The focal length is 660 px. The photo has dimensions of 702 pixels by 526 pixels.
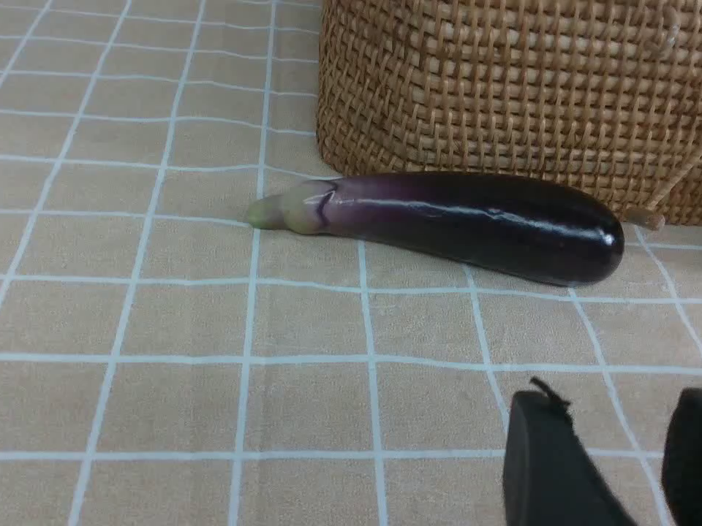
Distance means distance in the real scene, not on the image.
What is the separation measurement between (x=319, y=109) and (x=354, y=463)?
0.200m

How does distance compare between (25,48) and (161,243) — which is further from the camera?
(25,48)

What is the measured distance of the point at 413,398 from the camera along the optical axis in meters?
0.247

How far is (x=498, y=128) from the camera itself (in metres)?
0.289

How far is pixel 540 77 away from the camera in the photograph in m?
0.274

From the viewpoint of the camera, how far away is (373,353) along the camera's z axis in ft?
0.857

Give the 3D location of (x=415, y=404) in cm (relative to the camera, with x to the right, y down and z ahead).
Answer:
(2.4, 5.3, 24.6)

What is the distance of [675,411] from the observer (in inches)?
4.26

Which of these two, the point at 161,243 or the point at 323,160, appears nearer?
the point at 161,243

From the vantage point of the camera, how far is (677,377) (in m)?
0.270

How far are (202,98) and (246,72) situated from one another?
0.043 meters

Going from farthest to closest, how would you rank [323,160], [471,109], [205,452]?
[323,160]
[471,109]
[205,452]

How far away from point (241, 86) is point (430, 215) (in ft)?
0.591

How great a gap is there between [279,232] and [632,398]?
0.546 feet

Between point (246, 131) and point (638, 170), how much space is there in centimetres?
20.3

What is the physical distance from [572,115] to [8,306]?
0.242 meters

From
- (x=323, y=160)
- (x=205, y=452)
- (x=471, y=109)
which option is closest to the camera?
(x=205, y=452)

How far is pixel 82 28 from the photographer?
435 mm

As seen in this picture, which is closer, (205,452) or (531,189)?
(205,452)

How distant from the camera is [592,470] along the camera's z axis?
9.0cm

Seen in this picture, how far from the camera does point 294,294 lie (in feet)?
0.918

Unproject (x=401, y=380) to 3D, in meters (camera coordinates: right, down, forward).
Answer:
(0.019, 0.045, 0.253)

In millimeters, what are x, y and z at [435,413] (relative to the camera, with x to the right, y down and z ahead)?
(31, 56, 243)
